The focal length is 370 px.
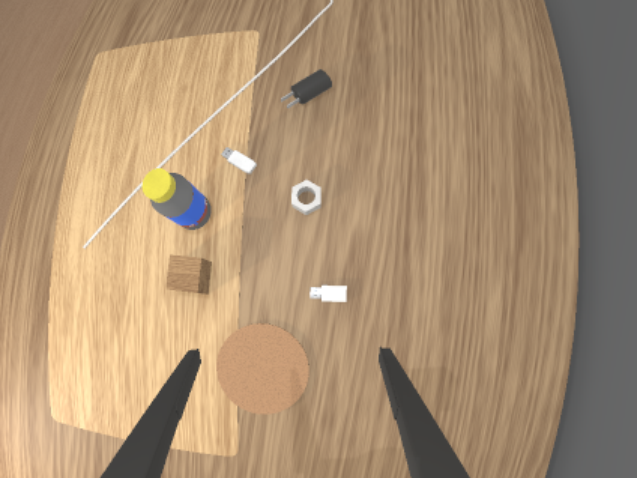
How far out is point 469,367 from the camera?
387mm

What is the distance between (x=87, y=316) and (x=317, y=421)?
0.312m

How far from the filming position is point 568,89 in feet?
1.520

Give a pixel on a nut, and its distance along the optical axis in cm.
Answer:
[299,191], 41.6 cm

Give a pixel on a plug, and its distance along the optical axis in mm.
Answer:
[308, 87], 425 mm

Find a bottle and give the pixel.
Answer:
(176, 199)

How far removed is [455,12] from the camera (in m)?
0.477

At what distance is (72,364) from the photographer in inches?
15.39

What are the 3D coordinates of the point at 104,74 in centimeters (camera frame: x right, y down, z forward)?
(-32.7, -25.5, 46.6)

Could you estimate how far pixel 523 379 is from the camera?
1.253ft

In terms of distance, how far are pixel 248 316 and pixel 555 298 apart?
37.6 centimetres

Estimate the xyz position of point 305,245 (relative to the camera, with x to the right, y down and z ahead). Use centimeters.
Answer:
(-1.4, 0.8, 41.5)

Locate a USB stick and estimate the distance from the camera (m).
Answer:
(329, 293), 0.397 m

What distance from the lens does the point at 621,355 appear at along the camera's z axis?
0.999 feet

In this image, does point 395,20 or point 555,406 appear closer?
point 555,406

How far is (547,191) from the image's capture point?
0.423 meters

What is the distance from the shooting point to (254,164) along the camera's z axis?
42.5 cm

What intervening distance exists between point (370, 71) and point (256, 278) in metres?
0.304

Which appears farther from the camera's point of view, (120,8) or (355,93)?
(120,8)

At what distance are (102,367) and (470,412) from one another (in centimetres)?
45.1

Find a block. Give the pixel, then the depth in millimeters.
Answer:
[188,274], 373 millimeters

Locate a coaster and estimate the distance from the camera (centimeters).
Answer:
(262,369), 38.7 centimeters
